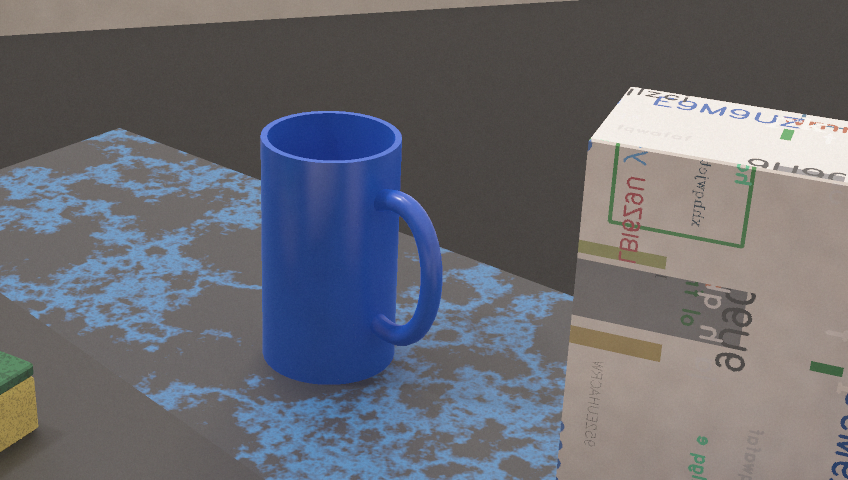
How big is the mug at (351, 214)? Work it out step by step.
Actual span ≈ 12.9 cm
Opposite edges: (350, 112), (353, 381)
Span in pixels = √((353 - 350)² + (381 - 112)²) = 269 px
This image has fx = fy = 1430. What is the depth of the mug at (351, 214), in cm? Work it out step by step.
Depth = focal length × actual span / span in pixels = 1430 × 12.9 / 269 = 68.6 cm
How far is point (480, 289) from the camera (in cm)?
77.9
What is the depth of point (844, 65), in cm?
371.1
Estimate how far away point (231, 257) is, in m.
0.802
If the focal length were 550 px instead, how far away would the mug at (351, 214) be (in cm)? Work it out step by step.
Depth = focal length × actual span / span in pixels = 550 × 12.9 / 269 = 26.4 cm
